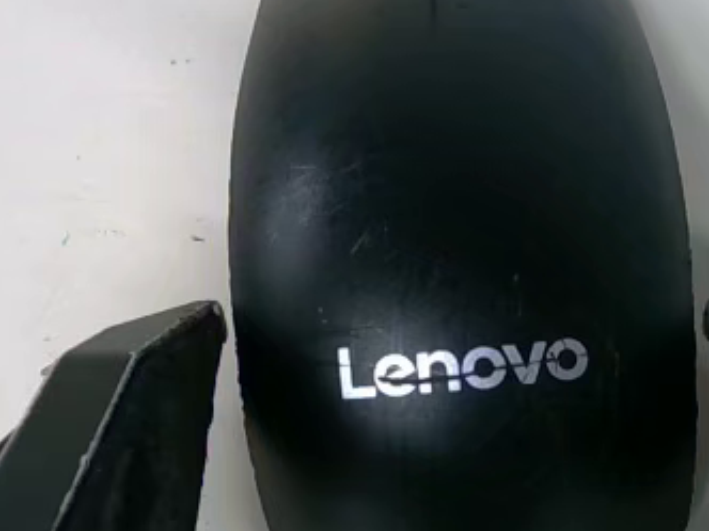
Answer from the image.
Question: Tell me if the spot at pixel x=556, y=62 is beyond 4.4 centimetres from the camera.
(1) Yes (2) No
Answer: 1

Question: distance camera the spot at pixel x=169, y=346
(1) 14 centimetres (2) 5 centimetres (3) 9 centimetres (4) 3 centimetres
Answer: 3

Question: Which has more distance from the camera: the spot at pixel x=445, y=470 or the spot at pixel x=483, y=39?
(1) the spot at pixel x=483, y=39 (2) the spot at pixel x=445, y=470
Answer: 1

